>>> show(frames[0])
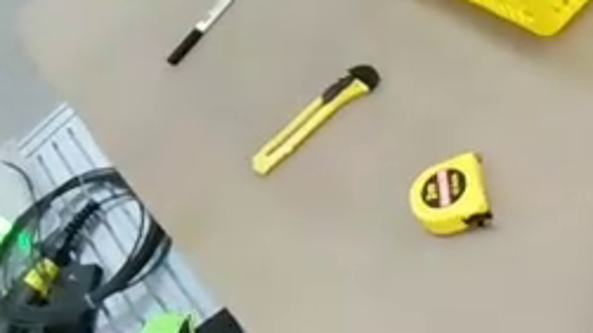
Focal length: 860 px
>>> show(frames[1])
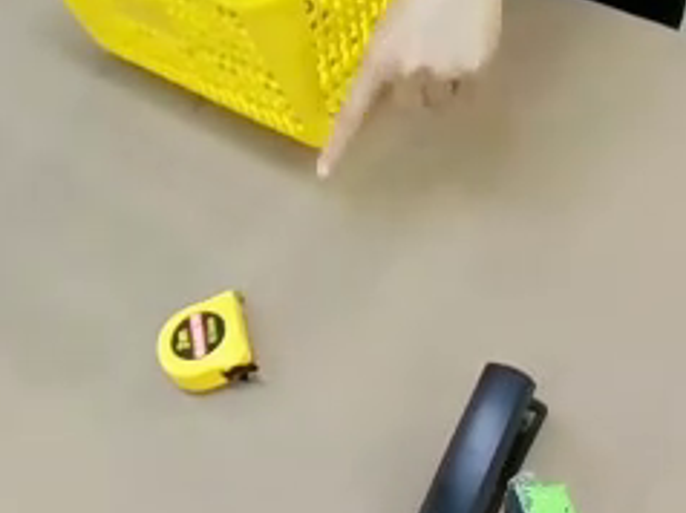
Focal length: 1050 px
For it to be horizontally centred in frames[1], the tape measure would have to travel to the right.
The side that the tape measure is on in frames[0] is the right.
